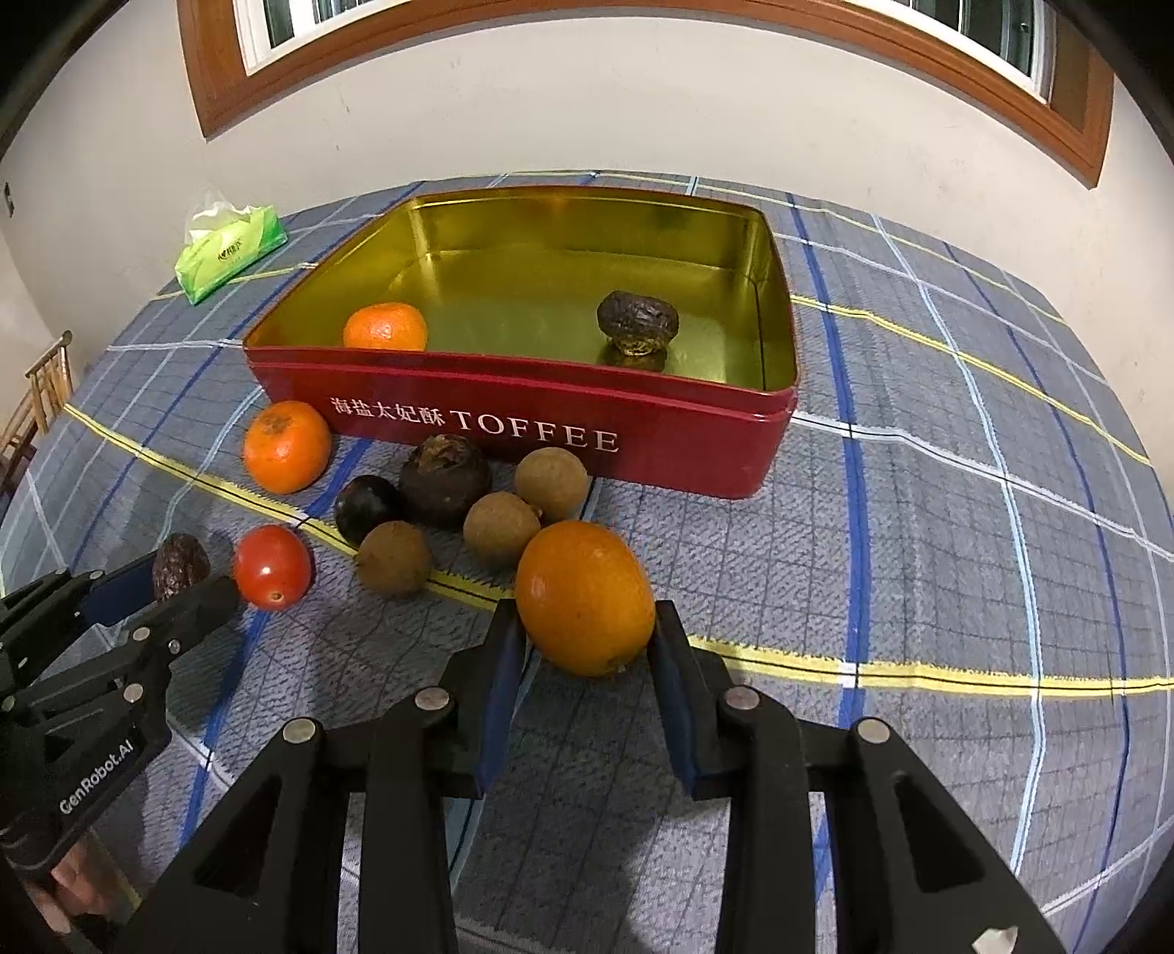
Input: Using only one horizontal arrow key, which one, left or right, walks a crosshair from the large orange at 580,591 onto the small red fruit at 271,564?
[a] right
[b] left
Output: b
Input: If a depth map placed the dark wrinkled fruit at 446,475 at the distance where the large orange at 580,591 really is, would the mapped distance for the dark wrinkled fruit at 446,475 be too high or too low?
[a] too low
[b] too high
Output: a
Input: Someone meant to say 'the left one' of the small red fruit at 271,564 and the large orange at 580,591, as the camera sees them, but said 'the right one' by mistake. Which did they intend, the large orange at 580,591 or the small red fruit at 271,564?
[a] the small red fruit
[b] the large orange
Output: a
